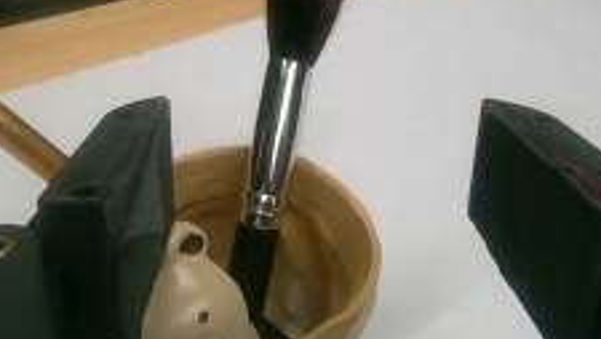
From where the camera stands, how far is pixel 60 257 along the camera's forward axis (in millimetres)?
67

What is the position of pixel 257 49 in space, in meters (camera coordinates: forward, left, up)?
(0.346, 0.026, 0.073)

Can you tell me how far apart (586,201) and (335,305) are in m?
0.105

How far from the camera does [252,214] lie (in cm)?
15.7

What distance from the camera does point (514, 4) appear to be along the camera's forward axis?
0.436m

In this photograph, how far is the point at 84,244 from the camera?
0.067m

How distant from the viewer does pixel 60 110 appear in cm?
28.5

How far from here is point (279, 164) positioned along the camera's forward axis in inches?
6.20

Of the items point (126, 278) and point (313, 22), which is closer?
point (126, 278)

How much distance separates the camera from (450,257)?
0.249 m

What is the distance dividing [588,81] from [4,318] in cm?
38.1

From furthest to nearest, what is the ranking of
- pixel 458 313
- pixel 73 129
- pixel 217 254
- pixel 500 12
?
pixel 500 12, pixel 73 129, pixel 458 313, pixel 217 254

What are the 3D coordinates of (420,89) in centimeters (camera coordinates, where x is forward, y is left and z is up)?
(33.7, -6.9, 4.7)

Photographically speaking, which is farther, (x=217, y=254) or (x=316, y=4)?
(x=217, y=254)

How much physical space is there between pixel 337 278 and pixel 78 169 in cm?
10.6

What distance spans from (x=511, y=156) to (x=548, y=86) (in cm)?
29.2

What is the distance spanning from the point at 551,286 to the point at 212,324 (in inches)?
2.13

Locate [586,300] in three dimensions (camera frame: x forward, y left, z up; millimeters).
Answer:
(77, -36, -16)

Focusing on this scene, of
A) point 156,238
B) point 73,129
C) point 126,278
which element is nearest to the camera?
point 126,278

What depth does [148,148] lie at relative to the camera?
83 mm

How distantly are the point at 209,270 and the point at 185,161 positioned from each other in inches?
2.38

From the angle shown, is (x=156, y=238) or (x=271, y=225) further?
(x=271, y=225)

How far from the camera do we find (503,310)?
0.233 m
